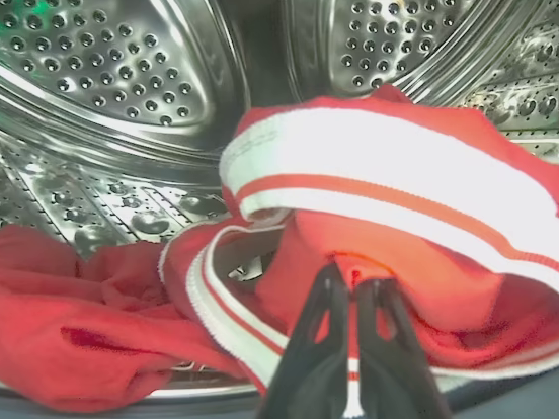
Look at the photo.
- range to the spot at pixel (x=40, y=386) (inches): 6.4
- the spot at pixel (x=120, y=348) depth estimate (inches): 6.5
- distance from camera to the spot at pixel (x=287, y=39) (inches): 14.5
- est. distance the spot at pixel (x=40, y=386) to the spot at pixel (x=75, y=338) (inches): 0.8
- the spot at pixel (x=25, y=370) camera range (inches): 6.4
